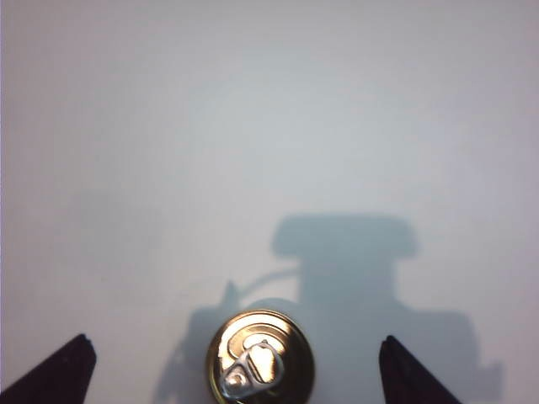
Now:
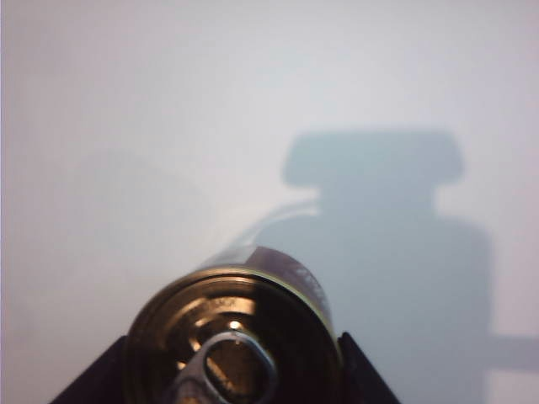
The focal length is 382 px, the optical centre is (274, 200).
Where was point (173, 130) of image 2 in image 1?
[126, 127]
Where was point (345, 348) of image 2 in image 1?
on the gripper
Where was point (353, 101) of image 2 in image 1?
[266, 109]
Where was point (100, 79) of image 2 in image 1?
[69, 87]
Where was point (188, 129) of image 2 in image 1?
[138, 126]
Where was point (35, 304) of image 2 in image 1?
out of view
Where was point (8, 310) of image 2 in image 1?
out of view
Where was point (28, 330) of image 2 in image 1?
out of view
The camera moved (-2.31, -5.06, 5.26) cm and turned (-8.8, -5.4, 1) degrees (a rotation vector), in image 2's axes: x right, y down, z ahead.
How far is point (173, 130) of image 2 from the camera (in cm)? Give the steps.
Match in image 1: (126, 127)
Lens distortion: small
With the camera's turn undone = (126, 127) rotated by (8.8, 5.4, -1) degrees = (159, 70)
Shift in y = 70 - 130 = -60 px
Pixels from centre = 70 - 200 = -130 px
Depth = (focal length * move down - pixels from centre * move ahead) / shift = (382 * (-5.06) - (-130) * 5.26) / (-60) = (-1932.92 - (-683.8)) / (-60) = -1249.12 / (-60) = 20.8 cm
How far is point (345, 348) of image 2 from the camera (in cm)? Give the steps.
Match in image 1: it moves with the camera, so can't triangulate
Depth by eye: about 9.4 cm
